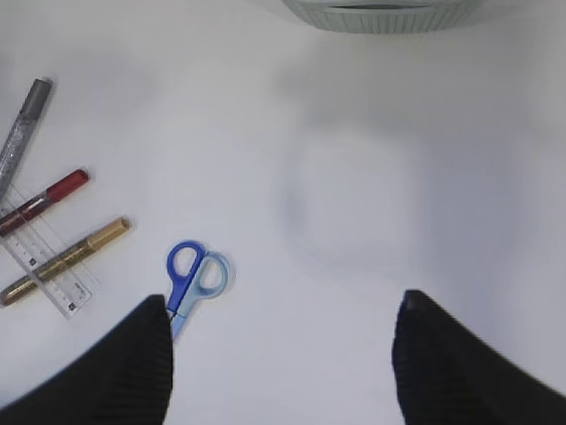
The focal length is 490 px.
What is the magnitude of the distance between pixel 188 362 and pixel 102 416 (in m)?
0.336

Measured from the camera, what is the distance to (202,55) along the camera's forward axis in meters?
0.397

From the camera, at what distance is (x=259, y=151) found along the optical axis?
388 mm

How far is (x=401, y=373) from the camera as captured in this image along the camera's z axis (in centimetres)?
11.4

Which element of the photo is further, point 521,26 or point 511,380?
point 521,26

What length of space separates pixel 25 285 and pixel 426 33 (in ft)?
1.232

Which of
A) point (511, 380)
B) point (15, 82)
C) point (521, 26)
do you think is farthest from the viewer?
point (15, 82)

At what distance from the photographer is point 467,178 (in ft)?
1.167

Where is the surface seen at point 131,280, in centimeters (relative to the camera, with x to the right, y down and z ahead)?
(-12.4, 5.5, 41.0)

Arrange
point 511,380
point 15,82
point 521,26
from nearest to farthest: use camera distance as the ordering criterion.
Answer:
point 511,380 → point 521,26 → point 15,82

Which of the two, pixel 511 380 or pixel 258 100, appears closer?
pixel 511 380

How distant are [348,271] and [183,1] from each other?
25.3 cm

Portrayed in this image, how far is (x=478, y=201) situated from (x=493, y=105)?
0.069m

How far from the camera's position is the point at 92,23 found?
417 millimetres

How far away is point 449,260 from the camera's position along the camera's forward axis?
1.176 ft

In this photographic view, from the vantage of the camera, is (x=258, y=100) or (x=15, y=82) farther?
(x=15, y=82)

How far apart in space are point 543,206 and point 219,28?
0.276 meters

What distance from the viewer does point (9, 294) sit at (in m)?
0.419

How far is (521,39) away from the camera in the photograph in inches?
13.70

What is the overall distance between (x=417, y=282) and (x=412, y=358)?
26.8cm

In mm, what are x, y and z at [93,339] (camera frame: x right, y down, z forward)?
(-157, 105, 417)

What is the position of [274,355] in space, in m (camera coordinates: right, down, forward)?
(-0.006, 0.110, 0.385)

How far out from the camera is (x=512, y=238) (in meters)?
0.350
